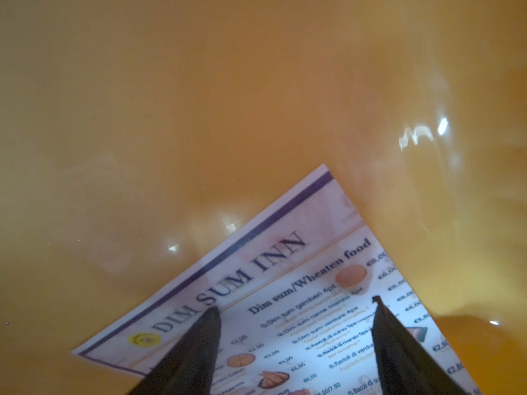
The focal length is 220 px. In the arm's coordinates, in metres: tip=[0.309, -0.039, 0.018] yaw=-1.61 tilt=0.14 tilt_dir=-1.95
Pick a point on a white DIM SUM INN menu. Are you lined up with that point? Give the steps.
White DIM SUM INN menu: pixel (291, 278)
Where the gripper would land: (295, 305)
Offset right in the picture ≈ -0.002 m
Offset up in the picture ≈ 0.018 m
Picture right, in the arm's axes = (cos(yaw), sin(yaw)) = (cos(-1.61), sin(-1.61)) = (-0.039, -0.999)
Picture up, in the arm's axes = (-sin(yaw), cos(yaw)) = (0.999, -0.039)
Move = offset right × picture right + offset up × picture up = -0.002 × (-0.039, -0.999) + 0.018 × (0.999, -0.039) = (0.018, 0.001) m
Goal = tip + move = (0.309, -0.039) + (0.018, 0.001) = (0.327, -0.038) m
Distance to move = √(0.018² + 0.001²) = 0.018 m
Lined up (within 0.02 m)? 0.018 < 0.02, so yes
